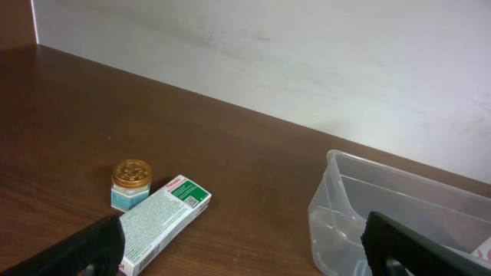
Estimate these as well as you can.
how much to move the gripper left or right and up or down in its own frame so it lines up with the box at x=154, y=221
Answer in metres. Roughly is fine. To center the box at x=154, y=221 on the tool axis, the gripper moves 0.09 metres left and 0.11 metres down.
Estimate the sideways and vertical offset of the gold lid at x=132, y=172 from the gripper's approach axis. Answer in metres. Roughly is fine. In the gripper frame, pointing the fingers straight at the gold lid at x=132, y=172 calls for a shift of 0.12 metres left and 0.08 metres down.
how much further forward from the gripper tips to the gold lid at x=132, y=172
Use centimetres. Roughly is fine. The along-axis distance from the fingertips to the gold lid at x=132, y=172 works out to 15 centimetres.
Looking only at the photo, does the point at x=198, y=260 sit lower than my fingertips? Yes.
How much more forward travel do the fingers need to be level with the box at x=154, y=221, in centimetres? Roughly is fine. Ignoring sideways offset, the box at x=154, y=221 is ahead of the fingertips along the tool axis by 12 centimetres.
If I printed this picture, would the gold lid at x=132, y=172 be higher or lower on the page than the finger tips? The gold lid at x=132, y=172 is higher in the picture.
